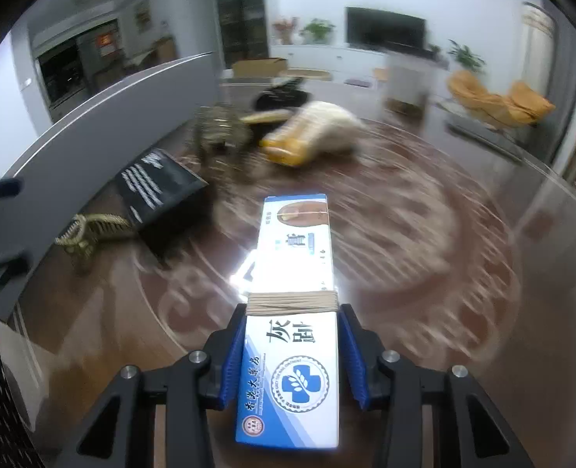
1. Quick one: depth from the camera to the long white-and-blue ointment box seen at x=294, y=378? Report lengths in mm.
85
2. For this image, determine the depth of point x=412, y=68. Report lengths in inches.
10.6
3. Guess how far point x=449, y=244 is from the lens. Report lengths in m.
0.149
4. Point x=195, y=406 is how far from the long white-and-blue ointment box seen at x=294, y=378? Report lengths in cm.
4.6
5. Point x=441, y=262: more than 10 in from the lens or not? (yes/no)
no
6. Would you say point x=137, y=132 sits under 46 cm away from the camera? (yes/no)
yes
